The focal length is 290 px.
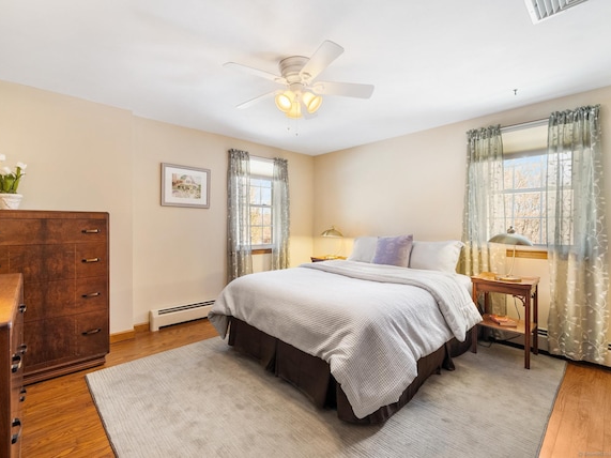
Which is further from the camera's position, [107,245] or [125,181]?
[125,181]

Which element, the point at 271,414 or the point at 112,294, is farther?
the point at 112,294

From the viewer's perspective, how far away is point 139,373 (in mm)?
2342

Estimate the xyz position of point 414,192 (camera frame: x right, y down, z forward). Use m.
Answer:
(1.41, -0.48, 3.88)

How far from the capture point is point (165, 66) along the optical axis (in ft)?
7.26

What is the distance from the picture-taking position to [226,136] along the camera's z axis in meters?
3.99

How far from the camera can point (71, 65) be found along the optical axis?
7.10 feet

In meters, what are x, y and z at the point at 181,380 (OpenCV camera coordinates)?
(-0.99, 1.20, 2.26)

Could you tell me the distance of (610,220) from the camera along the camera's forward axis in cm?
265

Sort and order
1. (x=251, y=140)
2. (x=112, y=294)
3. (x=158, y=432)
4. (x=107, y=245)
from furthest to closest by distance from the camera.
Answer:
(x=251, y=140) → (x=112, y=294) → (x=107, y=245) → (x=158, y=432)

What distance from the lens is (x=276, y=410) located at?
1.93m

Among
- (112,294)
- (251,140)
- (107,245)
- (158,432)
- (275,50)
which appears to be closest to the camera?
(158,432)

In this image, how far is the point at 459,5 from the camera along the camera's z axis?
166cm

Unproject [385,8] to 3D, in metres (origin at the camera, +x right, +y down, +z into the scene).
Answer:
(0.44, -1.23, 1.65)

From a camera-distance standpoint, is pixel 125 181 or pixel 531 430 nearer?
pixel 531 430

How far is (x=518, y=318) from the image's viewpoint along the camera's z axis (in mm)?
3113

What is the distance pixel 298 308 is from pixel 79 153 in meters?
2.60

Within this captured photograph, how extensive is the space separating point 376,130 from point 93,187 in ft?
10.8

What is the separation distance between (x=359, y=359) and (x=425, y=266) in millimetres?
1813

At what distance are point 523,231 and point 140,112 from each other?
4.29m

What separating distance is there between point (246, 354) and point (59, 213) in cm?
199

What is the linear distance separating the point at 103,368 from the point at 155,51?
8.44ft

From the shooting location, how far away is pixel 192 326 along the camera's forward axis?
350 cm
